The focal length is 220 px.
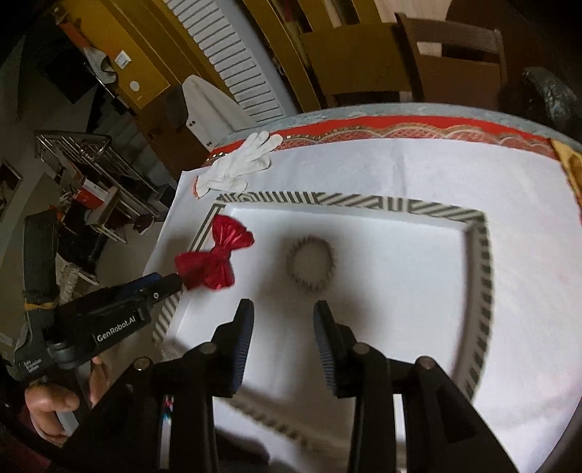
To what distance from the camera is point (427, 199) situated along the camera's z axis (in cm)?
21.2

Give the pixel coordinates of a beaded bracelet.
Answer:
[310, 267]

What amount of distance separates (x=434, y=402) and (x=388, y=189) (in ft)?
0.80

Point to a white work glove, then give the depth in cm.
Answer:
[238, 163], 38.1 cm

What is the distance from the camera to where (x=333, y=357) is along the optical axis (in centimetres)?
7.7

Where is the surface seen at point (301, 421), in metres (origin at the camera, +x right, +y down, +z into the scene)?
(0.018, 0.158, 0.160)

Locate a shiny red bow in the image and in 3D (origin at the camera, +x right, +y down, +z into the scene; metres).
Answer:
(212,259), at (-0.084, 0.014, 0.267)

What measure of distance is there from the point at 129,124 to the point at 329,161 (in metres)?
3.36

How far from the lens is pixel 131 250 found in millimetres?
2054

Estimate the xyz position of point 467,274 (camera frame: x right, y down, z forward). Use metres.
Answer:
(0.177, 0.024, 0.155)

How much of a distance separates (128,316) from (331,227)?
213 mm

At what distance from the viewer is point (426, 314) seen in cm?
16.1

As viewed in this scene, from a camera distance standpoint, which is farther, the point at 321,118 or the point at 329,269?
the point at 321,118

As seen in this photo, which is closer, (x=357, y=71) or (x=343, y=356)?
(x=343, y=356)

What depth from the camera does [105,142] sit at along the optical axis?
127.3cm

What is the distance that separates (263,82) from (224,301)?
0.91 metres

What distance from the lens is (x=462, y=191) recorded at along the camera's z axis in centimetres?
19.5

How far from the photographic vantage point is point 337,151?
1.010 feet

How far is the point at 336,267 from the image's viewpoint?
0.22 metres

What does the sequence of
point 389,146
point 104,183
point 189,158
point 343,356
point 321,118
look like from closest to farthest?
point 343,356 → point 389,146 → point 321,118 → point 189,158 → point 104,183
